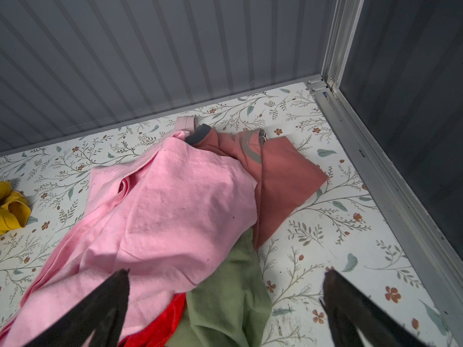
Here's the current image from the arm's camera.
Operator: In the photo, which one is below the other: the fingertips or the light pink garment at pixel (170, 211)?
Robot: the fingertips
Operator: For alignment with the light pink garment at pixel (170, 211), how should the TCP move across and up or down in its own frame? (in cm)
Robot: 6.2 cm left; 5.3 cm down
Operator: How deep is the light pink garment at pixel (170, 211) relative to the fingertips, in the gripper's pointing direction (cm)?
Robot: 11.8 cm
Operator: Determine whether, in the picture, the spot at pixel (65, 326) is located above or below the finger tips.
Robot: below
